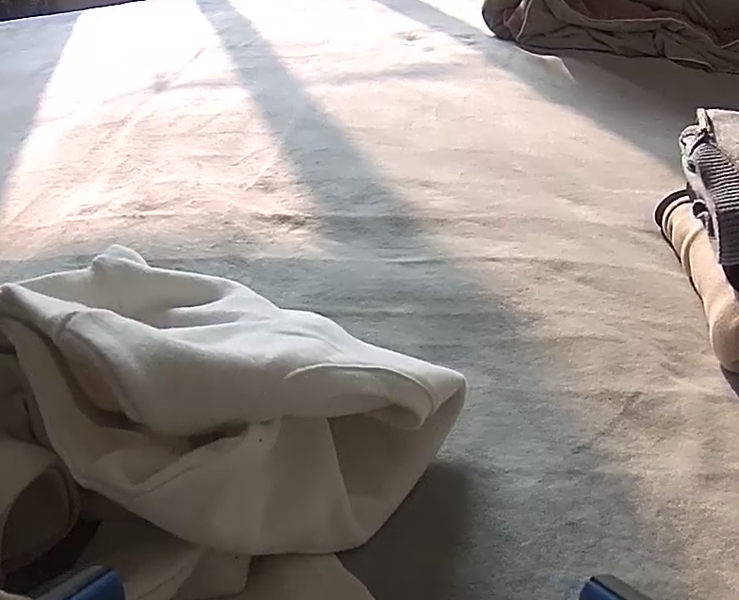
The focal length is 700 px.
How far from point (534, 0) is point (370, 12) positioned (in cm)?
32.0

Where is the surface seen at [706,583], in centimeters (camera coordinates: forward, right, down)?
(24.3, 13.8, 11.0)

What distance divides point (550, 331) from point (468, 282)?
6.4 centimetres

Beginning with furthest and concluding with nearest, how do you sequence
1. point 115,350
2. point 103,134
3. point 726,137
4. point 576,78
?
1. point 576,78
2. point 103,134
3. point 726,137
4. point 115,350

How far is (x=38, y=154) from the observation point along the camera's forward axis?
0.652 m

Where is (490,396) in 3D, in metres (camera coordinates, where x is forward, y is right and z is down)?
(0.340, 0.060, 0.047)

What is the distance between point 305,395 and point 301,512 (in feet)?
0.144

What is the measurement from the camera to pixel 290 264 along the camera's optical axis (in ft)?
1.468

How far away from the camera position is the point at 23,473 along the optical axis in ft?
0.679

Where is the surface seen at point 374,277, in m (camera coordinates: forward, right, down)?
(0.431, 0.003, -0.014)

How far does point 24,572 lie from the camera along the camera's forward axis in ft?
0.788

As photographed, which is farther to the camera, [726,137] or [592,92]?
[592,92]

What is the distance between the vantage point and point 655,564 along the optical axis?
25.3cm

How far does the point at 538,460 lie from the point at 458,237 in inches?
8.01

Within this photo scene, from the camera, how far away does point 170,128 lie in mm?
679

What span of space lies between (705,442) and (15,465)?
11.85 inches

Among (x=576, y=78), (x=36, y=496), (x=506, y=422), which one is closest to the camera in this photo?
(x=36, y=496)

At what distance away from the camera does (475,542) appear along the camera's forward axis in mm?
265

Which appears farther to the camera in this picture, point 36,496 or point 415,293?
point 415,293

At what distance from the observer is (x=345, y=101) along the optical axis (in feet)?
2.360

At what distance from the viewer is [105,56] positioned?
0.990m

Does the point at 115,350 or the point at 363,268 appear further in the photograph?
the point at 363,268
